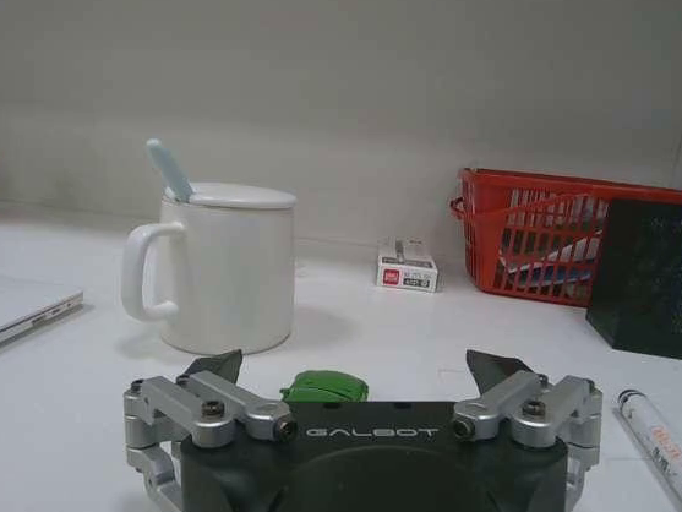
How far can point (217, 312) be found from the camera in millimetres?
281

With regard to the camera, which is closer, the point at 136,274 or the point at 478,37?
the point at 136,274

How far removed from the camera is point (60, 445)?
0.20 meters

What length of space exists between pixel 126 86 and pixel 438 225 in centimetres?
47.0

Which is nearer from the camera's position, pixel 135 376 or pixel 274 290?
pixel 135 376

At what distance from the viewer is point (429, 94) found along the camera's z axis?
59.6 centimetres

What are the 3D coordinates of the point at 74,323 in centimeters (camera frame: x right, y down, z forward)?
(-17.6, 4.5, 31.2)

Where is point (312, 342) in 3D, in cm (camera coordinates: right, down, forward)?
(-1.9, 5.8, 32.5)

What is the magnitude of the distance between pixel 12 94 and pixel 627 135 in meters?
0.84

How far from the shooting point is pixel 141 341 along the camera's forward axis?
0.30 meters

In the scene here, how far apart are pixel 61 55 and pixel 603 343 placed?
750mm

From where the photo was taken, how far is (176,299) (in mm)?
281

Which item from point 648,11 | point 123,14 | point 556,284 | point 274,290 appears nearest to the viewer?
point 274,290

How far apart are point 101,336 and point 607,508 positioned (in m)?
0.28

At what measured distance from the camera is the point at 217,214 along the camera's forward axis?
0.27 m

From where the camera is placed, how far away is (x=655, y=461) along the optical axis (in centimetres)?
21.8

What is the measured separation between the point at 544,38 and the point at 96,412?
0.59 m

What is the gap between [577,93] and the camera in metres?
0.57

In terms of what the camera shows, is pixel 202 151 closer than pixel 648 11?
No

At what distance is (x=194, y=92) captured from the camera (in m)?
0.64

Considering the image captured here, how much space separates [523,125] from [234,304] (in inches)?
18.07

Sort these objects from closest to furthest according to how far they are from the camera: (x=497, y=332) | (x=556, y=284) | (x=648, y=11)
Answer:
(x=497, y=332) → (x=556, y=284) → (x=648, y=11)

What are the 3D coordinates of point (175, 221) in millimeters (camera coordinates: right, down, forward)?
(-96, -20, 275)
